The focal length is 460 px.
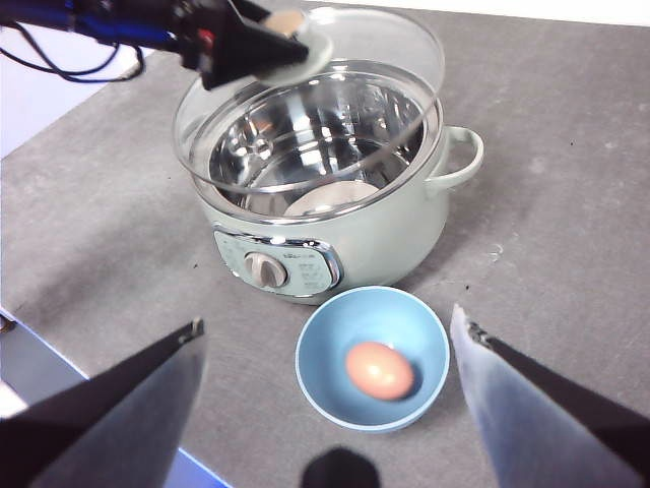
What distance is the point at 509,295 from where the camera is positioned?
1.393 ft

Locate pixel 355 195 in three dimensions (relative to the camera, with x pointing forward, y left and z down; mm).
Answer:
(517, -26, -53)

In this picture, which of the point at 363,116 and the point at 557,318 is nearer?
the point at 557,318

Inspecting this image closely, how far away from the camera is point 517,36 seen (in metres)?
0.70

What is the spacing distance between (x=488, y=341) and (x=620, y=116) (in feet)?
1.82

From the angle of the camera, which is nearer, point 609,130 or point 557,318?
point 557,318

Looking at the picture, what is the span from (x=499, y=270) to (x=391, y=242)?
13.0cm

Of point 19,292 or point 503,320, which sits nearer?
point 503,320

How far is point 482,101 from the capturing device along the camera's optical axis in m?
0.61

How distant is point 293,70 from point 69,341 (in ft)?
1.18

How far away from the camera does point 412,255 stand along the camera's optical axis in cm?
41.5

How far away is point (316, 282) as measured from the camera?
0.39 m

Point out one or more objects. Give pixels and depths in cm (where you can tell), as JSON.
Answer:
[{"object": "open steamer", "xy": [396, 239], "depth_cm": 38.5}, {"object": "lid", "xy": [406, 42]}, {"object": "brown egg", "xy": [381, 369], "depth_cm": 36.3}, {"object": "pale round insert", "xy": [330, 198]}]

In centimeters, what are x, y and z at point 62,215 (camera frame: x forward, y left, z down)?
(62.5, 36.8, -3.7)

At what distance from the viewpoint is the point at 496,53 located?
67.7cm

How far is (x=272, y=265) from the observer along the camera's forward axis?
37.6 centimetres

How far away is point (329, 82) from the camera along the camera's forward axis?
47.4 centimetres

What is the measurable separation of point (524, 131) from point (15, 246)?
0.66m
